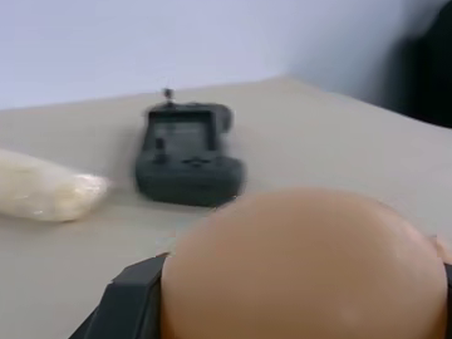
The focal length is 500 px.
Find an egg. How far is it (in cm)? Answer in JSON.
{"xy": [304, 294], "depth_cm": 7.6}
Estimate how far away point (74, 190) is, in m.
0.378
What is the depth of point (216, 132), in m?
0.506
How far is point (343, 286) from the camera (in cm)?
7.7
